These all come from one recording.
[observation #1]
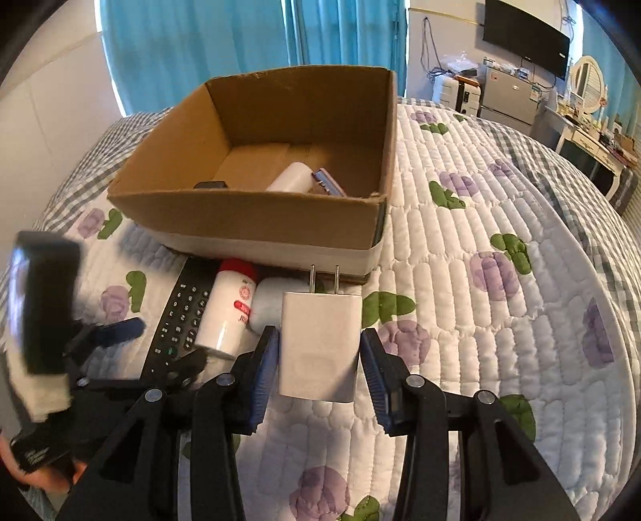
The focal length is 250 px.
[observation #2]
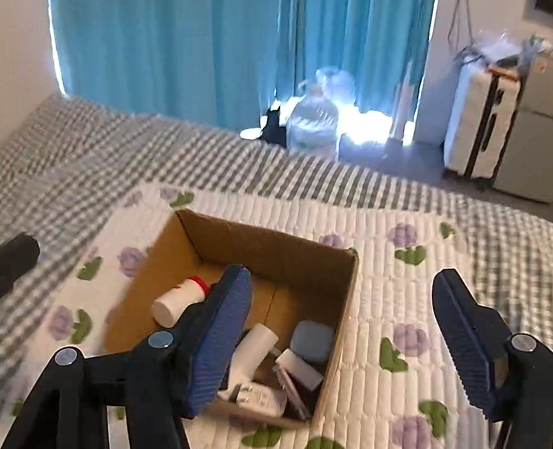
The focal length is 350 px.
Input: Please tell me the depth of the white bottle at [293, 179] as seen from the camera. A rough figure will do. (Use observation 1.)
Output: 219 millimetres
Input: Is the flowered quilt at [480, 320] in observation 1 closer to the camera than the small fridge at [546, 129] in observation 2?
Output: yes
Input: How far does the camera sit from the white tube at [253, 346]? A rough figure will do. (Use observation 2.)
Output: 377 millimetres
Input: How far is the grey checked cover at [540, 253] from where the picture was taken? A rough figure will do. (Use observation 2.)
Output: 418 millimetres
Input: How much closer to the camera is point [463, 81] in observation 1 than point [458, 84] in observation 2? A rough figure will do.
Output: 617 millimetres
